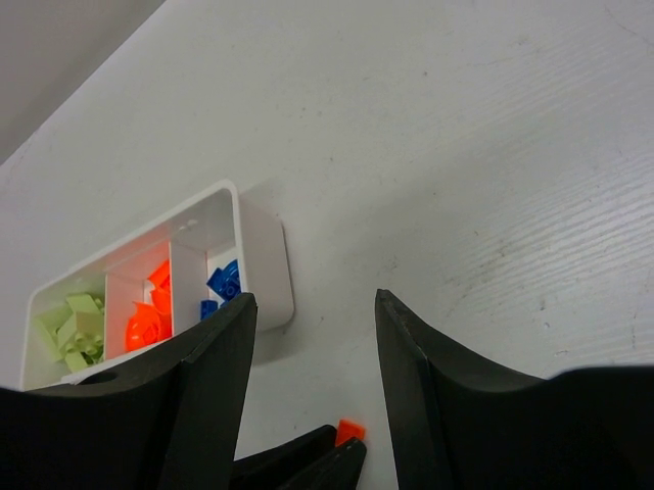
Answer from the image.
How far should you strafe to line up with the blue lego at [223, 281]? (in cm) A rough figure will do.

7 centimeters to the left

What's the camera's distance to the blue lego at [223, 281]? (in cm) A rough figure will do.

Roughly 29 centimeters

